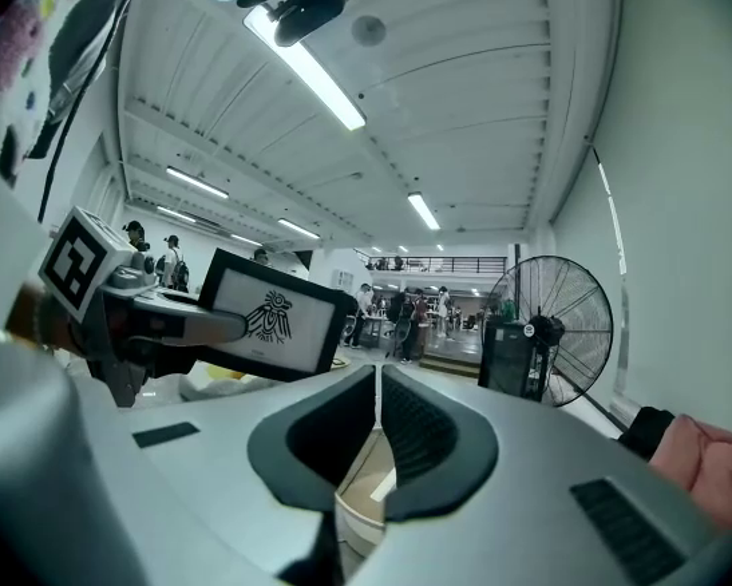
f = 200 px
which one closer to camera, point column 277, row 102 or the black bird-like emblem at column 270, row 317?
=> black bird-like emblem at column 270, row 317
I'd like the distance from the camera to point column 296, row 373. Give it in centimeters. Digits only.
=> 21.9
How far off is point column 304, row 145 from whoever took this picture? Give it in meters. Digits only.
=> 2.113
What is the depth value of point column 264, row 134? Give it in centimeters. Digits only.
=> 193.1
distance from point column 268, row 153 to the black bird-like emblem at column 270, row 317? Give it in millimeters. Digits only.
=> 3140
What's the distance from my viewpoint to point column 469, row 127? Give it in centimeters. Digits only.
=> 145.3
